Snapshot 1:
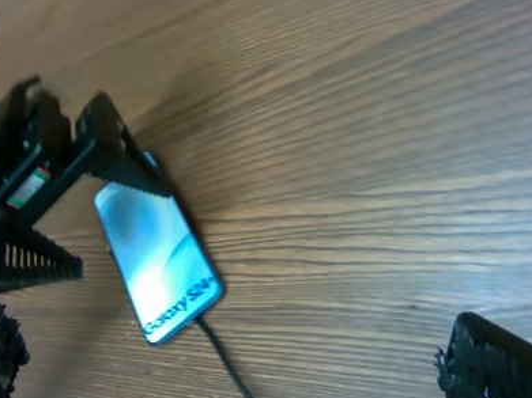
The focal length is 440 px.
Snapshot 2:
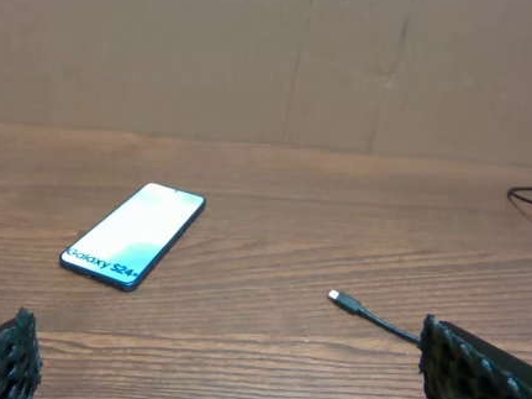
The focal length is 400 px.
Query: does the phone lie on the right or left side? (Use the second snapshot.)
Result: left
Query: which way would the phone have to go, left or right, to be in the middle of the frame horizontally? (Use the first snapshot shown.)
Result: right
